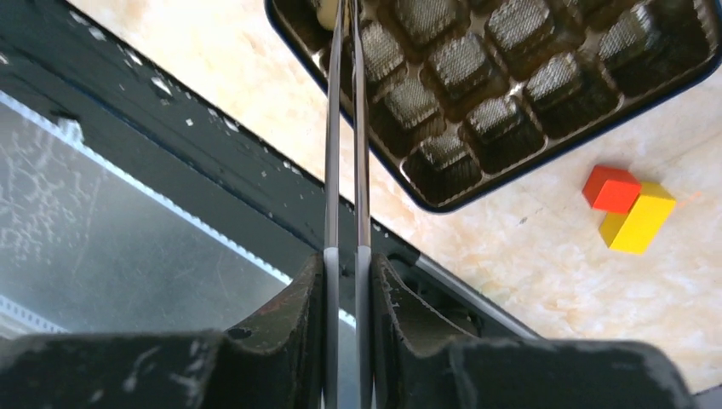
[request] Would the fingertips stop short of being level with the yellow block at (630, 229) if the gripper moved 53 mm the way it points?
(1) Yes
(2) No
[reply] (1) Yes
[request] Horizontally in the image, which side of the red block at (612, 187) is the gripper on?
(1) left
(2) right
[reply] (1) left
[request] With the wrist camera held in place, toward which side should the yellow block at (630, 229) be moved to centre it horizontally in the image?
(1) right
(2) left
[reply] (2) left
